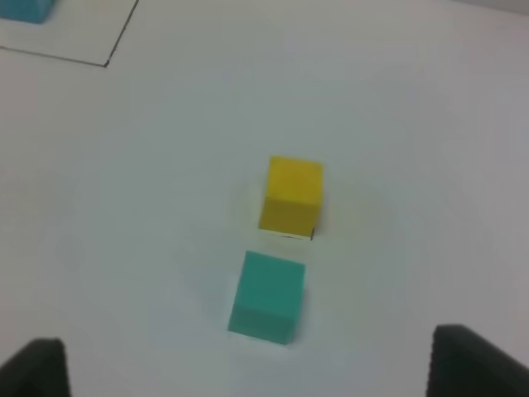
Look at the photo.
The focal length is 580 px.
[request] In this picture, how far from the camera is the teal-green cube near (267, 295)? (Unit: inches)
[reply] 14.1 inches
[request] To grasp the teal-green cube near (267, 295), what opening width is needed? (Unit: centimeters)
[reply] 4.1 centimeters
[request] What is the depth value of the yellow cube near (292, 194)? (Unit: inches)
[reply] 16.0 inches
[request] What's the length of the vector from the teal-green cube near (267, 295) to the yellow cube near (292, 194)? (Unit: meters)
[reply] 0.085 meters
